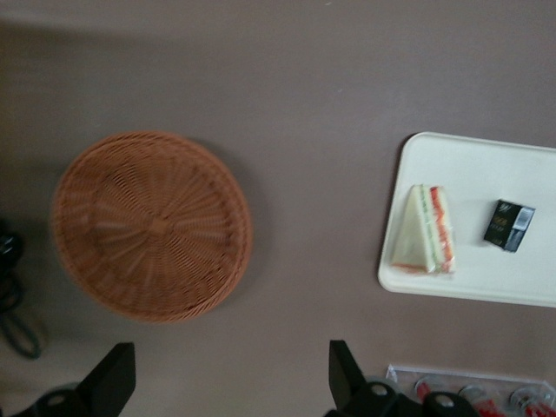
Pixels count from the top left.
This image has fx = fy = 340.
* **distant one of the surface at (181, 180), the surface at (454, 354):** The surface at (454, 354)
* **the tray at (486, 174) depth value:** 53.8 cm
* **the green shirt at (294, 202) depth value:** Green shirt not found
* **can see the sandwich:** Yep
